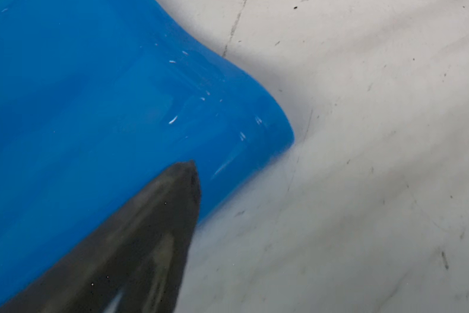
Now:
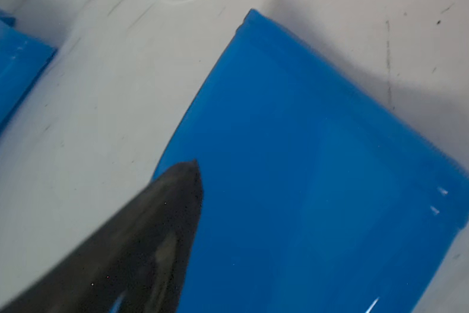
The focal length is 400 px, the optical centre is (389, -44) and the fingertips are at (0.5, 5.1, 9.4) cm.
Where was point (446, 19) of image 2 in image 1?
[302, 6]
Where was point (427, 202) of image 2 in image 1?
[235, 129]
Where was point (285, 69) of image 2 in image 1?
[116, 2]
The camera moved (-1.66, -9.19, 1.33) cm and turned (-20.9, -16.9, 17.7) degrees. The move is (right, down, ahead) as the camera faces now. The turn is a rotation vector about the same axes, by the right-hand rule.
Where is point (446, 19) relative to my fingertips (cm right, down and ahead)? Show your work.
Same point in image 1: (302, 6)
Lens distortion: small
Without the rotation = (302, 6) rotated by (20.9, 16.9, -17.7) degrees = (417, -134)
Shift in y = -134 - 19 = -153 px
Pixels from centre = -134 - (-44) = -90 px
Depth = (focal length * move down - pixels from centre * move ahead) / shift = (400 * (-9.19) - (-90) * 1.33) / (-153) = (-3676 - (-119.7)) / (-153) = -3556.3 / (-153) = 23.2 cm
Right of the camera ~ 3.3 cm
Down from the camera ~ 3.4 cm
Offset = (right, down, depth) - fingertips = (3.3, 3.4, 23.2) - (0.5, 5.1, 9.4) = (2.8, -1.7, 13.8) cm
Between the fingers? no
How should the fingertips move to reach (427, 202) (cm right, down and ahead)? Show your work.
Same point in image 1: (235, 129)
Lens distortion: small
Without the rotation = (235, 129) rotated by (20.9, 16.9, -17.7) degrees = (397, -14)
Shift in y = -14 - 202 = -216 px
Pixels from centre = -14 - (-44) = 30 px
Depth = (focal length * move down - pixels from centre * move ahead) / shift = (400 * (-9.19) - 30 * 1.33) / (-216) = (-3676 - 39.9) / (-216) = -3715.9 / (-216) = 17.2 cm
Right of the camera ~ 1.6 cm
Down from the camera ~ 9.9 cm
Offset = (right, down, depth) - fingertips = (1.6, 9.9, 17.2) - (0.5, 5.1, 9.4) = (1.1, 4.8, 7.8) cm
Between the fingers? no
